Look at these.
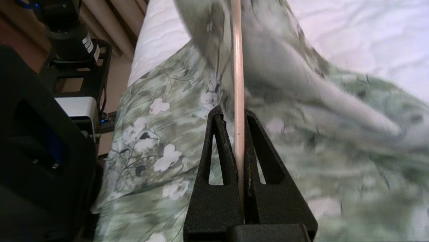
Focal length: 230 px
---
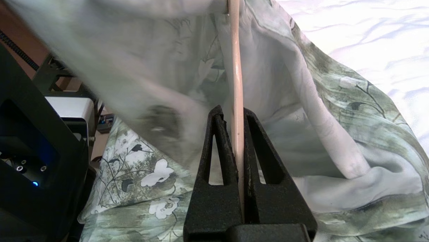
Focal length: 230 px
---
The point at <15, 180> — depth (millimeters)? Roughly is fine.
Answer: ~293 millimetres
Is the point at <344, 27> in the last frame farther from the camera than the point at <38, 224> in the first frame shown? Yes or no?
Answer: Yes
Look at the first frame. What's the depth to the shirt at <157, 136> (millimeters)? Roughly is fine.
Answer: ~398 millimetres
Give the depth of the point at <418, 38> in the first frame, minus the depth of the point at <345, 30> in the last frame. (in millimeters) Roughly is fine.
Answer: -75 millimetres
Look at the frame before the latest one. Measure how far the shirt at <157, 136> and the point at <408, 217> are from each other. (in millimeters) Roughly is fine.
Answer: ~348 millimetres
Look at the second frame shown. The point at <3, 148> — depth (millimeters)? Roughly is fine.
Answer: ~380 millimetres
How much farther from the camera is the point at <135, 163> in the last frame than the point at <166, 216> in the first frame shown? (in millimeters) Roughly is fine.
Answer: 52 millimetres
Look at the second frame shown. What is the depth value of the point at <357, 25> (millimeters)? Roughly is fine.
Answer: ~406 millimetres
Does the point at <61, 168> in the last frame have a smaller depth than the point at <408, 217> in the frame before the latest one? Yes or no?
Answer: No
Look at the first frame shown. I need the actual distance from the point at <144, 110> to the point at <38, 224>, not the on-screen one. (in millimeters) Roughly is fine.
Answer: ~242 millimetres
